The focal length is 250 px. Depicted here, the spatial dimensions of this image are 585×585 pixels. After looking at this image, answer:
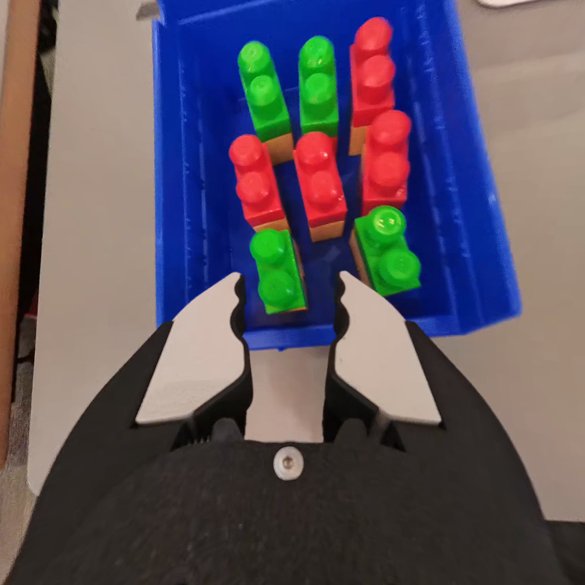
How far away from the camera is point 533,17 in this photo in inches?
9.91

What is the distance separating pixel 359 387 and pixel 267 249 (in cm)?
13.0

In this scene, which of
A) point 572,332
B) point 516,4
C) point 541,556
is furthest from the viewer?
point 516,4

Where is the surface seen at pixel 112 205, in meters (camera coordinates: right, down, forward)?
(-0.216, -0.105, 0.295)

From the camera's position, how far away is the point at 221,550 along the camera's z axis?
39 mm

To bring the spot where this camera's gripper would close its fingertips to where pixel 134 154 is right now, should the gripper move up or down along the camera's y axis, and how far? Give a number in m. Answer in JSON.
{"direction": "up", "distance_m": 0.159}

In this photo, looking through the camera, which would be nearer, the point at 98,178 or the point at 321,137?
the point at 321,137

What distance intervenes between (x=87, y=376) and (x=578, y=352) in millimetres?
482

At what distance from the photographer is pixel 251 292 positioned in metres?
0.259

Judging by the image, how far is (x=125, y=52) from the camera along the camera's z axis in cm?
31.9

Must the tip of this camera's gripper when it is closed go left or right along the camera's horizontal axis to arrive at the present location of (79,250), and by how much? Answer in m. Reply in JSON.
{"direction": "left", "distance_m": 0.254}

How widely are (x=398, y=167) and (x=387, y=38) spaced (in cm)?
10.7

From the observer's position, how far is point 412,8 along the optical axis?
0.641 feet

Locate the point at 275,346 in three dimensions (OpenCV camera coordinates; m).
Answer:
(-0.013, 0.044, 0.199)

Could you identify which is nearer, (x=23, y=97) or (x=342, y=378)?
(x=342, y=378)

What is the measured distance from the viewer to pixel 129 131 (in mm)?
304

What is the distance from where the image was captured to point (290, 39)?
23.3 cm

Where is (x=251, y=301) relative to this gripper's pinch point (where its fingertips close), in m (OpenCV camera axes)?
(-0.042, 0.019, 0.115)

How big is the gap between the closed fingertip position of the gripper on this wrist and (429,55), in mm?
196

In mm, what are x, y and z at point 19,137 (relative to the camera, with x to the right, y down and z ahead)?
(-347, -197, 312)

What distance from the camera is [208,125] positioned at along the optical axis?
245mm

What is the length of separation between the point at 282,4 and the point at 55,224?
0.339 m

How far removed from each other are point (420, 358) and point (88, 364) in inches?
13.39

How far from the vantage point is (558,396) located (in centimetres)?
21.1

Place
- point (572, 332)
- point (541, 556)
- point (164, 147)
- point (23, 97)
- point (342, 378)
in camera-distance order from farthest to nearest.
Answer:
point (23, 97) → point (572, 332) → point (164, 147) → point (342, 378) → point (541, 556)

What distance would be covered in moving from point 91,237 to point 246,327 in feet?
0.727

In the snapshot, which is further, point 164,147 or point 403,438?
point 164,147
